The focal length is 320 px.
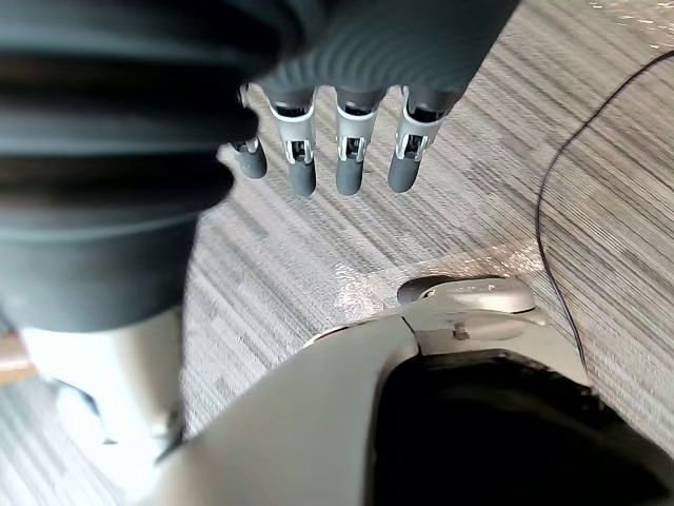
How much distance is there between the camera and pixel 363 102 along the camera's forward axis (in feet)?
0.409

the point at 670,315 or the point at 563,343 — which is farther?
the point at 670,315

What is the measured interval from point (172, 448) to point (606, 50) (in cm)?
85.4

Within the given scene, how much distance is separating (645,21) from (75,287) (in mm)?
925

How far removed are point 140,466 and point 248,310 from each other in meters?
0.553

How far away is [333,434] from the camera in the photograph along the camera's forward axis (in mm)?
114

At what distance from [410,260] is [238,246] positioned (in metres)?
0.354

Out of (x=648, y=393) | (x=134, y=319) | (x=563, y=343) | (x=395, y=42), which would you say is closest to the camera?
(x=395, y=42)

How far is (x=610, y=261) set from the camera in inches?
21.39

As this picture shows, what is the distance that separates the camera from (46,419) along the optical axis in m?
0.776

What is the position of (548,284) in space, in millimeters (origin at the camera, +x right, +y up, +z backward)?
(381, -33, -552)

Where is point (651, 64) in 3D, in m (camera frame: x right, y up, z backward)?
(0.581, 0.361, -0.552)

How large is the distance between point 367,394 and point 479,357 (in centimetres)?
8.8

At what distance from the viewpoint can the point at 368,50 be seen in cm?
6.4

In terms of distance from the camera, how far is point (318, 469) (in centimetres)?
10.0

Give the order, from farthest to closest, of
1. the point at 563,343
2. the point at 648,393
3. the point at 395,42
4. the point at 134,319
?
the point at 648,393 → the point at 563,343 → the point at 134,319 → the point at 395,42

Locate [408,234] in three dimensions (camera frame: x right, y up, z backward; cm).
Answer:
(15.1, 5.8, -60.2)

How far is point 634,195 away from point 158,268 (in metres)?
0.745

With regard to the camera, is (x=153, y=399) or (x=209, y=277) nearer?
(x=153, y=399)

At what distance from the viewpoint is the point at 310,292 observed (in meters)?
0.626

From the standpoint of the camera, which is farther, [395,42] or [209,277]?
[209,277]

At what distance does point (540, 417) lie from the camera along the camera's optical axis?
0.141 m

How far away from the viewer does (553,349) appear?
0.221m
